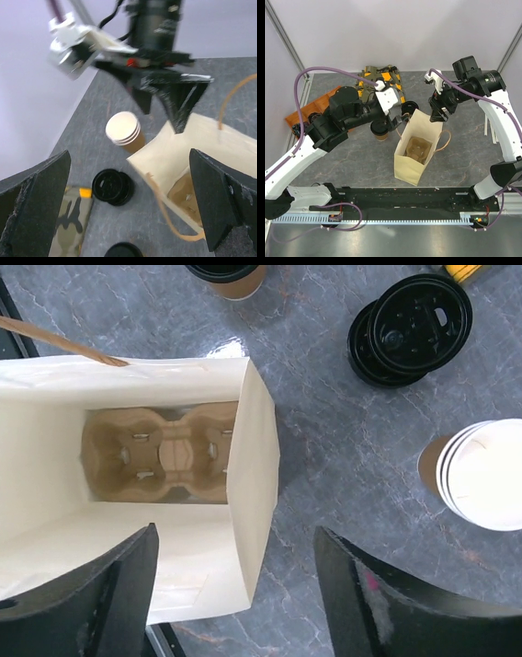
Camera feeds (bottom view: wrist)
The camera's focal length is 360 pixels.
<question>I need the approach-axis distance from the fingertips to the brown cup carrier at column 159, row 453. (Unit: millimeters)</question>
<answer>200 millimeters.</answer>
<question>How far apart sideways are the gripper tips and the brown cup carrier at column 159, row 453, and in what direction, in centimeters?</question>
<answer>Left: 8.4 centimeters.</answer>
